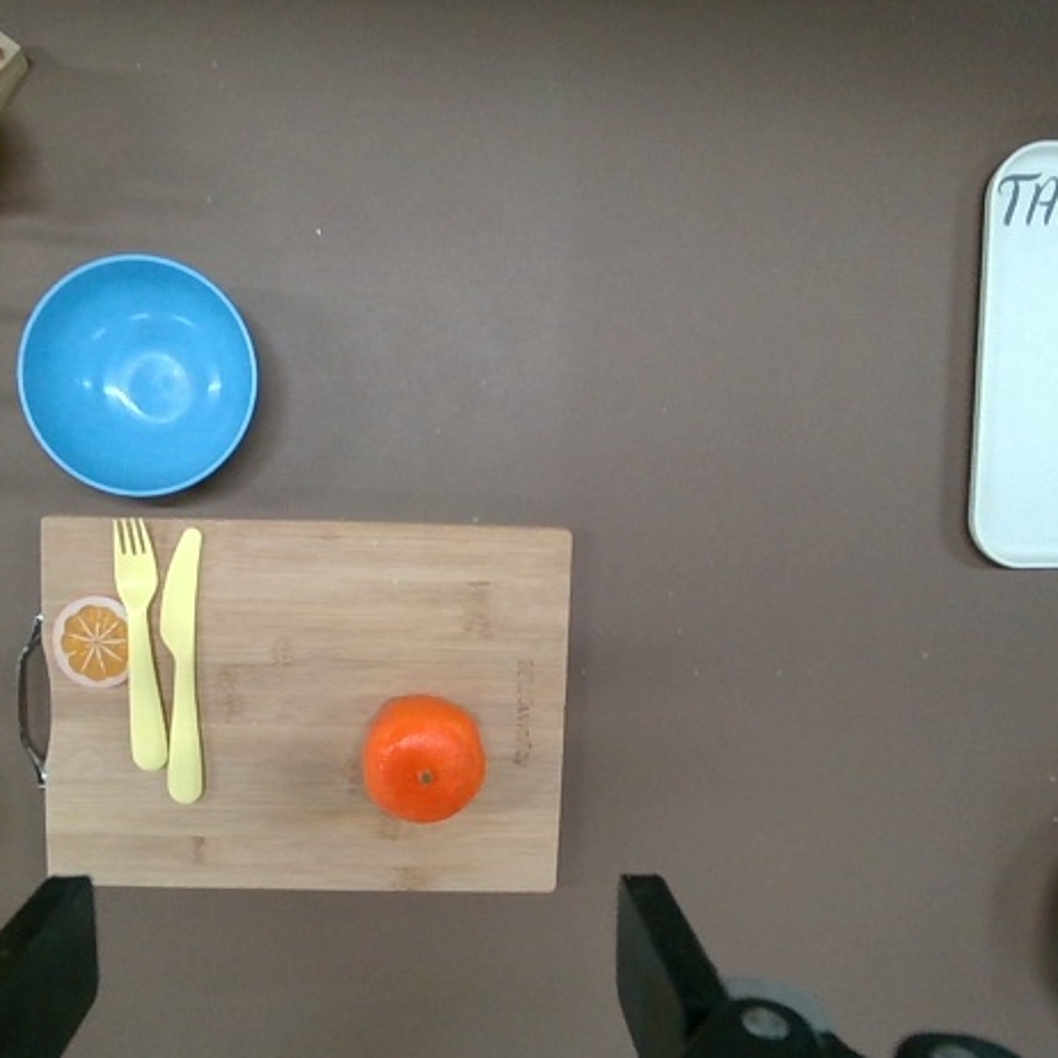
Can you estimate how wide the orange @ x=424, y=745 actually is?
Somewhere near 2.8in.
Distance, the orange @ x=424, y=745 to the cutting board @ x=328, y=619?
Close to 4.0in.
